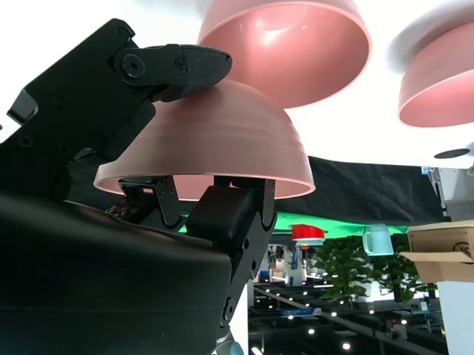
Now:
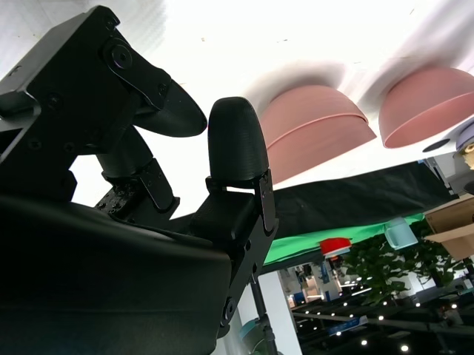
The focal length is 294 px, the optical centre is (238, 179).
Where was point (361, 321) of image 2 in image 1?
[315, 312]
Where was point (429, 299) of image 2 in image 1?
[383, 310]
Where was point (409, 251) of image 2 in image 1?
[380, 262]
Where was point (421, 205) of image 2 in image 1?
[409, 218]
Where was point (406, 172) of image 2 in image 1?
[405, 179]
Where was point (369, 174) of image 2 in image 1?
[367, 170]
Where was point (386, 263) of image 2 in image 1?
[355, 267]
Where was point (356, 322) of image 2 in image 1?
[310, 312]
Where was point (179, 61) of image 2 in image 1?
out of view
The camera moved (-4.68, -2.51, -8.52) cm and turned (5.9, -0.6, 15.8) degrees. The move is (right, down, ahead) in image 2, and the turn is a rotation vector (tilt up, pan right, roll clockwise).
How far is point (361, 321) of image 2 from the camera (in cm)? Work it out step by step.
Match in image 1: (315, 312)
Lens distortion: small
Corrected for the turn = (315, 312) rotated by (-5.9, 0.6, -15.8) degrees = (362, 322)
Disparity in x = 362 - 361 = 1 px, too small to triangulate
Depth ≈ 531.1 cm
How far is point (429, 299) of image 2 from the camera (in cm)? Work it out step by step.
Match in image 1: (383, 310)
Lens distortion: small
Corrected for the turn = (383, 310) rotated by (-5.9, 0.6, -15.8) degrees = (430, 300)
Disparity in x = 430 - 429 = 1 px, too small to triangulate
Depth ≈ 459.3 cm
